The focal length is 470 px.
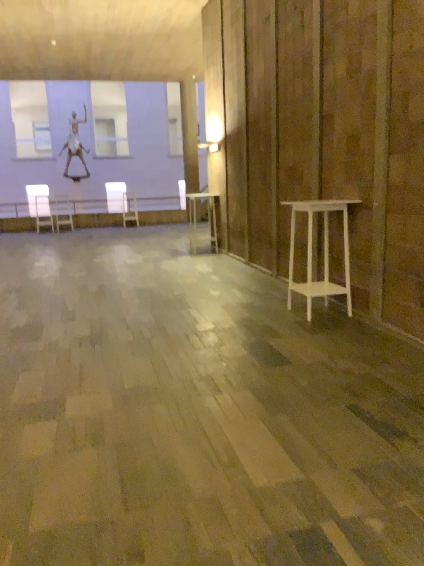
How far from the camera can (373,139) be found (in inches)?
170

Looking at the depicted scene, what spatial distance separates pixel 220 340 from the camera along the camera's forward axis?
4.22 m

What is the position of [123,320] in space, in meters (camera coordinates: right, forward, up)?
(-0.90, 4.86, -0.45)

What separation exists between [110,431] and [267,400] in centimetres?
101

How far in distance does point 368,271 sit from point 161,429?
8.98 feet

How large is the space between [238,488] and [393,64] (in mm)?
3532

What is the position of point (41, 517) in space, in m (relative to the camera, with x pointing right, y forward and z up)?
(-0.73, 2.05, -1.04)

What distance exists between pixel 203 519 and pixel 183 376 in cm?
151

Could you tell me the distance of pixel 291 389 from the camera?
323cm

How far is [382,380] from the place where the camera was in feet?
10.9

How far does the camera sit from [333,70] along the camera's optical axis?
4766 mm

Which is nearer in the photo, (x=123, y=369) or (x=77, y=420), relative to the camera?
(x=77, y=420)

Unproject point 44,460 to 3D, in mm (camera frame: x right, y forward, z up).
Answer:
(-875, 2484, -959)

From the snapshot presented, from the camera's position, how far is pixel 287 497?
2135 mm

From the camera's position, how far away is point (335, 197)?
16.3 feet

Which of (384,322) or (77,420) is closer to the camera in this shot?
(77,420)

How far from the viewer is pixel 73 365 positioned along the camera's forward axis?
376cm

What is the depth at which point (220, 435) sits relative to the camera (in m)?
2.66

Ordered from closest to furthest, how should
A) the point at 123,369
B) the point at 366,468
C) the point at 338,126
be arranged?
1. the point at 366,468
2. the point at 123,369
3. the point at 338,126

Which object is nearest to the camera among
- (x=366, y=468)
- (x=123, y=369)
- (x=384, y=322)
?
(x=366, y=468)

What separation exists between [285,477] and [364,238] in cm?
296

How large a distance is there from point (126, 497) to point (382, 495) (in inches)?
45.7

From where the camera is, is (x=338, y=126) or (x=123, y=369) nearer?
(x=123, y=369)
